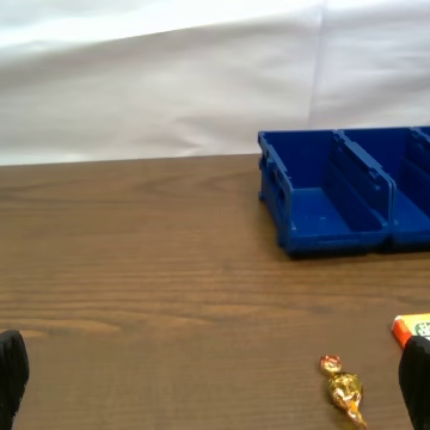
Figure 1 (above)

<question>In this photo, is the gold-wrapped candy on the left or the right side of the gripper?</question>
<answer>right</answer>
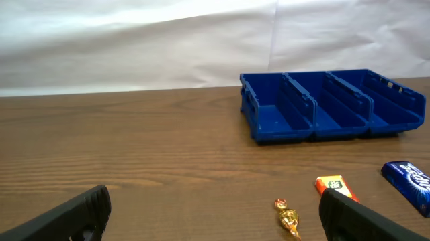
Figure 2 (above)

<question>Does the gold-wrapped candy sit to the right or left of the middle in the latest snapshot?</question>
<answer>right</answer>
